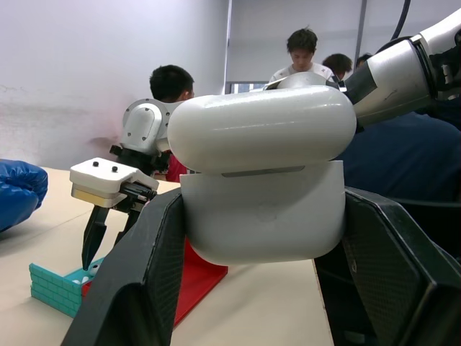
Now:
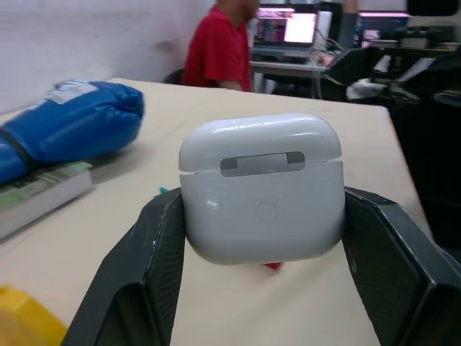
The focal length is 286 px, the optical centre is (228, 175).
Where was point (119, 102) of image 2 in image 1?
[13, 177]
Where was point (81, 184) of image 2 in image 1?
out of view
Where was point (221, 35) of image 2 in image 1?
hidden
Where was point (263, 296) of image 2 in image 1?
out of view
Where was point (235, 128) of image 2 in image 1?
moved
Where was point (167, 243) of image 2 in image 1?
on the gripper
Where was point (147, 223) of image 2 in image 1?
on the gripper
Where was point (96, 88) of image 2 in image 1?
out of view
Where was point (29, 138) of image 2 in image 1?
out of view
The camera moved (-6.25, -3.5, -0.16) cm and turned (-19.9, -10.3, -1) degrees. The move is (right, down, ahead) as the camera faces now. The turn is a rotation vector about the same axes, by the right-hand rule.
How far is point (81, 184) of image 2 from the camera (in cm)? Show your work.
Same point in image 1: out of view, so can't triangulate
Estimated depth ~ 35.8 cm
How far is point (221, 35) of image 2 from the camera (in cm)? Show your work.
Same point in image 1: hidden, so can't triangulate
Estimated depth ~ 102.2 cm
